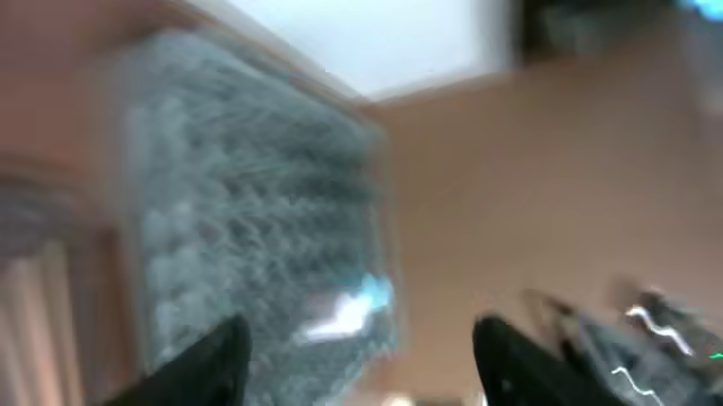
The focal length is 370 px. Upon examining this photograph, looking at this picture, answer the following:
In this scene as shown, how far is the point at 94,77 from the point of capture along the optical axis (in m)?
0.329

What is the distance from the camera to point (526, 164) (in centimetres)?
86.8

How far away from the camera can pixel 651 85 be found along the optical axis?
769 mm

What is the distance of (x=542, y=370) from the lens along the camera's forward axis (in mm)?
64

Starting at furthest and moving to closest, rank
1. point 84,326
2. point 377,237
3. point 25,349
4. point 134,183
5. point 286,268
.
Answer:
1. point 377,237
2. point 286,268
3. point 134,183
4. point 84,326
5. point 25,349

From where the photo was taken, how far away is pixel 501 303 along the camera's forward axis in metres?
0.894

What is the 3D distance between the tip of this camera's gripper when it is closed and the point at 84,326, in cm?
30.7

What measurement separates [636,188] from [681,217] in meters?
0.098

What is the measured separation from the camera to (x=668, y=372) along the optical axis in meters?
0.335

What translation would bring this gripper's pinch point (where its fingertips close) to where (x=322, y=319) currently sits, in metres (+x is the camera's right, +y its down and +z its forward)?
(-0.067, 0.156, 0.503)

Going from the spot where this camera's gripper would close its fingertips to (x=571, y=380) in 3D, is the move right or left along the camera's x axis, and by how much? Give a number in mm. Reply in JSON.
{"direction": "right", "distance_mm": 35}

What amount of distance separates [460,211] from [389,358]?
41.1cm

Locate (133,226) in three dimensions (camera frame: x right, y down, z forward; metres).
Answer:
(-0.216, 0.021, 0.341)

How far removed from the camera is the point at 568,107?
0.831 m

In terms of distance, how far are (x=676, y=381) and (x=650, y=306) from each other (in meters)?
0.094

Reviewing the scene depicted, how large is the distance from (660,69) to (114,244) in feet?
3.296

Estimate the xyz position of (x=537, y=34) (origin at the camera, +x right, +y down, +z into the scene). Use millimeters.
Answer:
(372, -364, 780)

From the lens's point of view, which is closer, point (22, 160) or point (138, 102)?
point (22, 160)

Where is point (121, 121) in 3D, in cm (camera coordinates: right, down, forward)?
(-23.2, -7.9, 34.8)

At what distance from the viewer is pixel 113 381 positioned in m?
0.307

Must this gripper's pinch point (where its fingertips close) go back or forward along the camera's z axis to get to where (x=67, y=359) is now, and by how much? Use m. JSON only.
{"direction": "forward", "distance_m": 0.185}

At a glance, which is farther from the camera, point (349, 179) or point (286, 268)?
point (349, 179)

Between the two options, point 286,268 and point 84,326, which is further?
point 286,268

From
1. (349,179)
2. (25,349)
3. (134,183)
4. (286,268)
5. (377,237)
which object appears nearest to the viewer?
(25,349)

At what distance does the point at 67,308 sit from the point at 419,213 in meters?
0.787

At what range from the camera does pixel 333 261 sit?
25.75 inches
